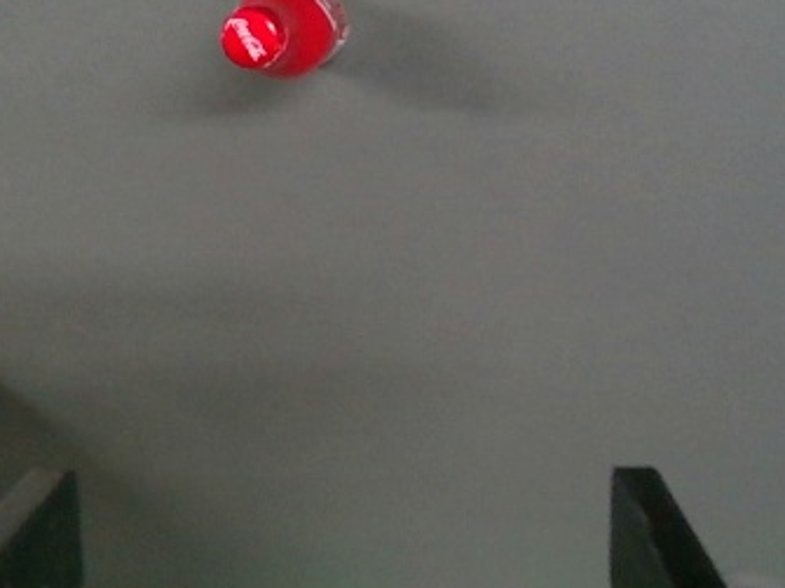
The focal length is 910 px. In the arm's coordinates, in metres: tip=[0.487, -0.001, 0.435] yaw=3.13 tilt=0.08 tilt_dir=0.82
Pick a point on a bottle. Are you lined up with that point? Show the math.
Bottle: pixel (284, 26)
Spot straight below the gripper: (418, 126)
Error right in the picture ≈ -0.056 m
Error up in the picture ≈ 0.071 m
Picture right, in the arm's axes = (cos(yaw), sin(yaw)) = (cos(3.13), sin(3.13)) = (-1.000, 0.012)
Picture up, in the arm's axes = (-sin(yaw), cos(yaw)) = (-0.012, -1.000)
Move = error right × picture right + error up × picture up = -0.056 × (-1.000, 0.012) + 0.071 × (-0.012, -1.000) = (0.055, -0.072) m
New position = tip + move = (0.487, -0.001) + (0.055, -0.072) = (0.542, -0.073) m
Distance to move = √(0.055² + (-0.072)²) = 0.091 m
Lined up (within 0.02 m)? 0.091 ≥ 0.02, so no
